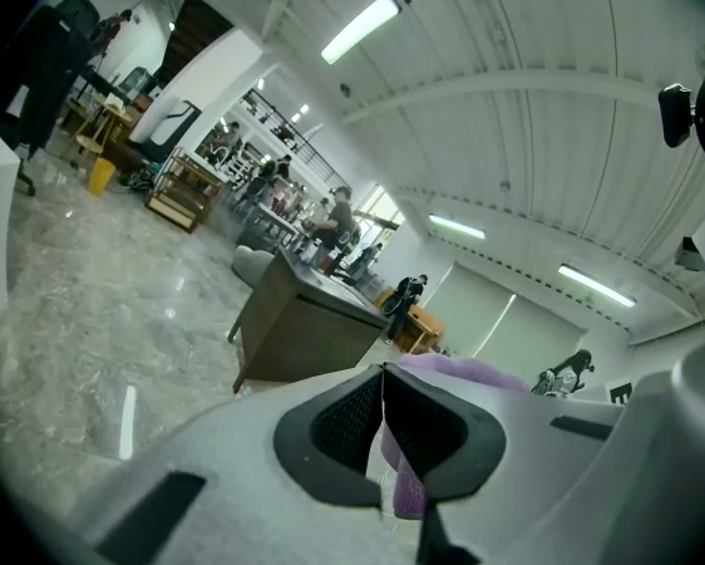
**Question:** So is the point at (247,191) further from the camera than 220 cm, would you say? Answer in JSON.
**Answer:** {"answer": true}

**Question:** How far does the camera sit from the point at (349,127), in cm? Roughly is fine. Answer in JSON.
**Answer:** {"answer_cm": 281}

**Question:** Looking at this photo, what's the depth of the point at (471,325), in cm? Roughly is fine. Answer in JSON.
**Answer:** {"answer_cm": 389}

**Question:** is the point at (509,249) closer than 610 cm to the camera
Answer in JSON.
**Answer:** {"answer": true}

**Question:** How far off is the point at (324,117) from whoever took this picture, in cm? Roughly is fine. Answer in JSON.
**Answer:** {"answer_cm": 259}

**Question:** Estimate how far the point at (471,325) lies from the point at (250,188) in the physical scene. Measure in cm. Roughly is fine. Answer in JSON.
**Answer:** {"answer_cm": 572}

